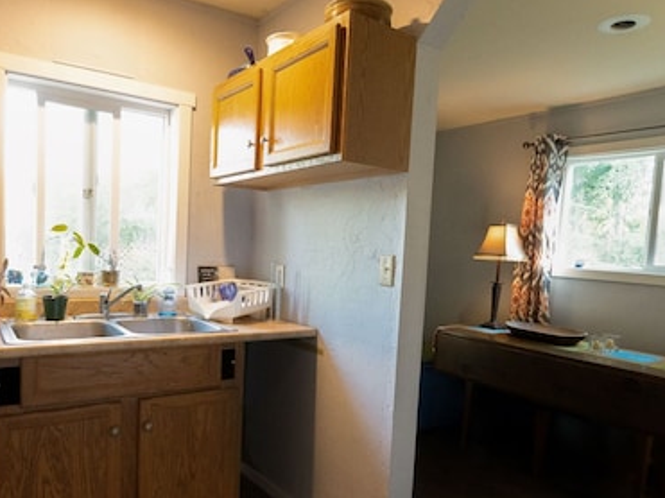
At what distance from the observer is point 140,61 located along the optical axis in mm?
2456

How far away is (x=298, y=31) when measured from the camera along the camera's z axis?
2.49 metres

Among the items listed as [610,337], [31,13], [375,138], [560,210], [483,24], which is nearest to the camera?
[375,138]

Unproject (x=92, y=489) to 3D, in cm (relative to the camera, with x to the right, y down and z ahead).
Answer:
(-85, 85, 172)

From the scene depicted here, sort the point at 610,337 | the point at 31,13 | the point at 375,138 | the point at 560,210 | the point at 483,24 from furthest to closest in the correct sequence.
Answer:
the point at 560,210 > the point at 610,337 > the point at 483,24 > the point at 31,13 > the point at 375,138

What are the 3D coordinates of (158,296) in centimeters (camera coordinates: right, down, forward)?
(-84, 23, 244)

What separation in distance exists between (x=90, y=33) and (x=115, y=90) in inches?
9.9

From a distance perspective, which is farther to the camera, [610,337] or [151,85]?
[610,337]

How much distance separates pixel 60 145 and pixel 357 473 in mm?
1930

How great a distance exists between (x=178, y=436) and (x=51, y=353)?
579mm

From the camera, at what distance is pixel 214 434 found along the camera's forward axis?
2.00 meters

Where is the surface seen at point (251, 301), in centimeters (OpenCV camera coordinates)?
(-38, 25, 240)

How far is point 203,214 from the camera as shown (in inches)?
104

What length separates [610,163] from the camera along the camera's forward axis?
11.9 ft

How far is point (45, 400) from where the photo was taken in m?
1.64

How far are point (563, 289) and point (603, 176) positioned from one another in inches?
31.0

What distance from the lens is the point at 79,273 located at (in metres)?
2.34

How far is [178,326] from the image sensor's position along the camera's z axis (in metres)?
2.36

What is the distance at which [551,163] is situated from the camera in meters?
3.68

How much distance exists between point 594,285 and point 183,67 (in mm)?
2855

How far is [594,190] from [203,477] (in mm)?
3126

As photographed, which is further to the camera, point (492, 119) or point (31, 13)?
point (492, 119)

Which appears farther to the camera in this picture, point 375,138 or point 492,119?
point 492,119
